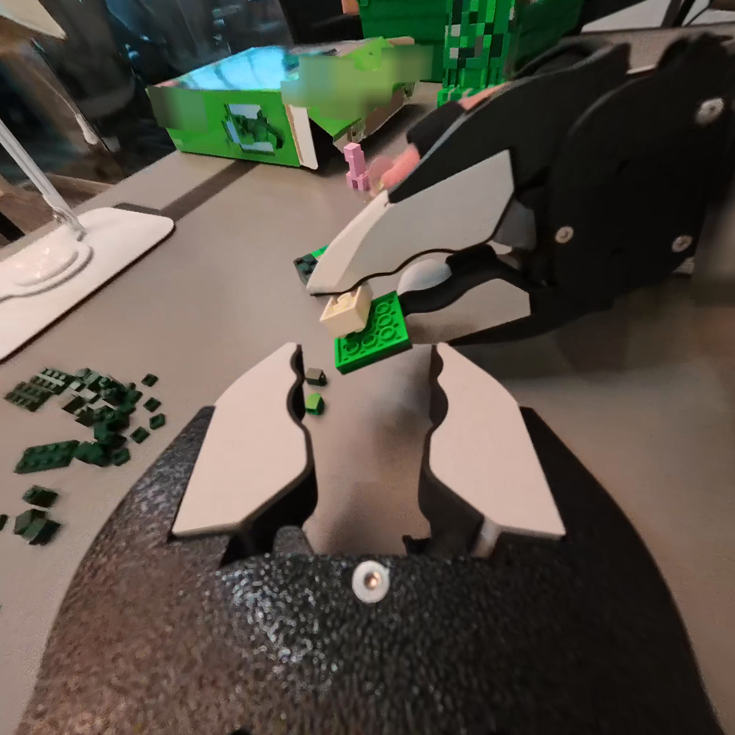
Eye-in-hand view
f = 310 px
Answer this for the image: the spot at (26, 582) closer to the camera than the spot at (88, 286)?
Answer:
Yes
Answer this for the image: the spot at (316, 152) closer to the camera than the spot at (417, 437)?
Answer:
No
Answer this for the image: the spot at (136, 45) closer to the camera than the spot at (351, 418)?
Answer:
No
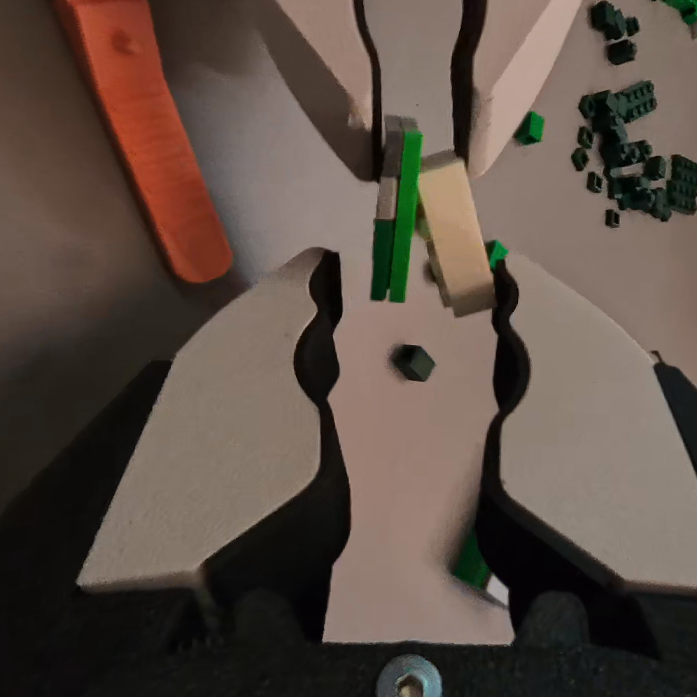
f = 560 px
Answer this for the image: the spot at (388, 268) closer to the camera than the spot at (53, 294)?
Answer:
Yes
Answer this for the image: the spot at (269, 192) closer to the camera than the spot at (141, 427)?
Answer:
No
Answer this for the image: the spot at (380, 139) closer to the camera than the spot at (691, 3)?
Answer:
Yes
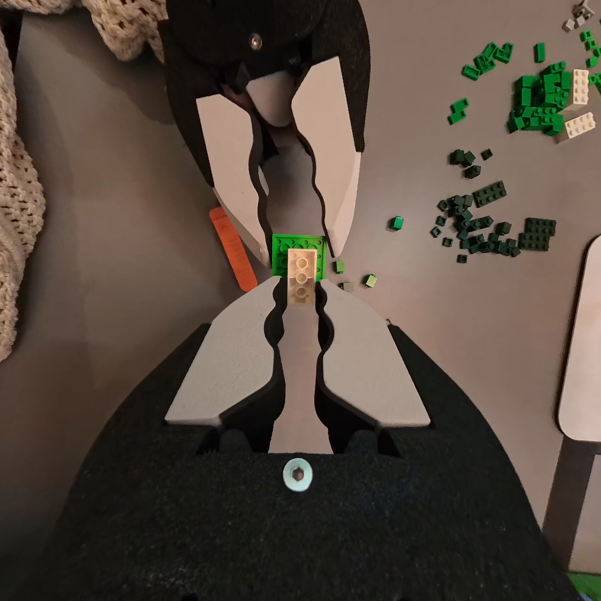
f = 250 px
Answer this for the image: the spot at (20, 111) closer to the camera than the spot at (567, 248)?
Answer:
Yes
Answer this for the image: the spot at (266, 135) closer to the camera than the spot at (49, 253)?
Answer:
Yes
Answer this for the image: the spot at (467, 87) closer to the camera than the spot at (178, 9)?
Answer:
No
